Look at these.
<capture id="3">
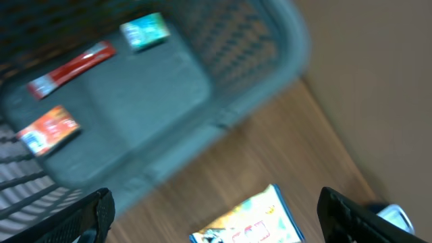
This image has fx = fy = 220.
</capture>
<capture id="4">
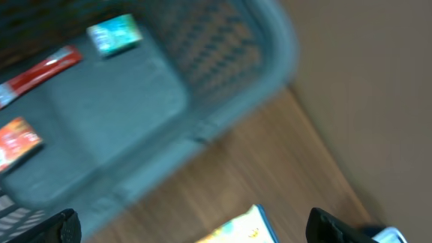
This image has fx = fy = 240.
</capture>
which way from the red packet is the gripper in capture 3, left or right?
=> right
